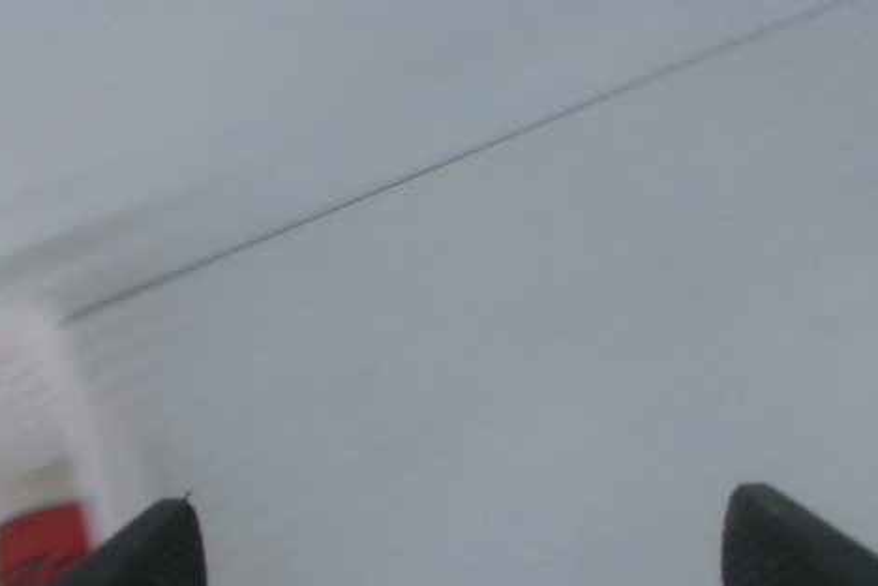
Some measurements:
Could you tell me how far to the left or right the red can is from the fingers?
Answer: left: 0.200 metres
